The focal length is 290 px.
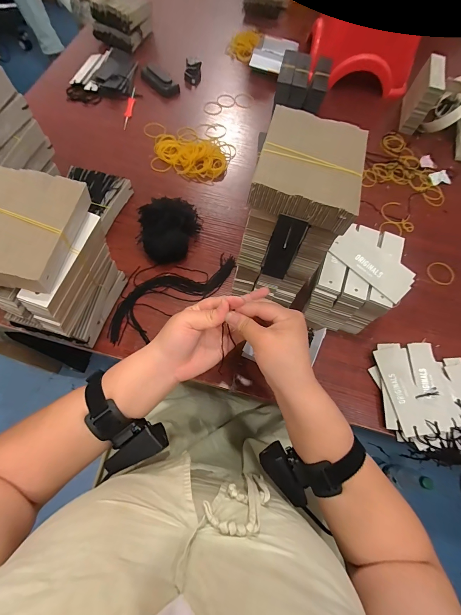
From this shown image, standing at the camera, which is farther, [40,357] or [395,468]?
[395,468]

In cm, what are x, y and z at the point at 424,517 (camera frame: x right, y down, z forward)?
(70.3, 75.7, 106.4)

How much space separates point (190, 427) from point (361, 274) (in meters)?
0.418

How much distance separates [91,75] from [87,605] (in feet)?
3.047

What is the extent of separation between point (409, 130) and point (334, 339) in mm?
582

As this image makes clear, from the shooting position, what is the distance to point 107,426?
0.316 metres

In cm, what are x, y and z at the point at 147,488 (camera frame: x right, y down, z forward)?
(-7.4, 16.2, 26.3)

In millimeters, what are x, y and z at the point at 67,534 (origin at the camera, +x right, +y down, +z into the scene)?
(-117, 163, 211)

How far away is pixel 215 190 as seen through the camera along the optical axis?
608 millimetres

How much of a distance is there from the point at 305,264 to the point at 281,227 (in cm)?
8.3

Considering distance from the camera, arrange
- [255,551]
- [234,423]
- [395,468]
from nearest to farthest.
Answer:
[255,551] < [234,423] < [395,468]

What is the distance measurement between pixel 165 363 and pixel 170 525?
0.485 feet

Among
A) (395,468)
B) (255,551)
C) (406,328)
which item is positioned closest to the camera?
(255,551)

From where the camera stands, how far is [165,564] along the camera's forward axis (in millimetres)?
198

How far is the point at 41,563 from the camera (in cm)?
18.7

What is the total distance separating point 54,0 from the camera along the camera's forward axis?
1.542 metres

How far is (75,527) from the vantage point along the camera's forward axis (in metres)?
0.218

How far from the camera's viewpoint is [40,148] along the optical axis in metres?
0.481

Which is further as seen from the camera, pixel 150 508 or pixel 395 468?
pixel 395 468

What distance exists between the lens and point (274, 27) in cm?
89.4

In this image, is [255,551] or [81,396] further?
[81,396]

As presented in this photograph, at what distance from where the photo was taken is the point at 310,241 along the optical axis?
34.1cm

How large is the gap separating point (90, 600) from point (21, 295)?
0.263 metres
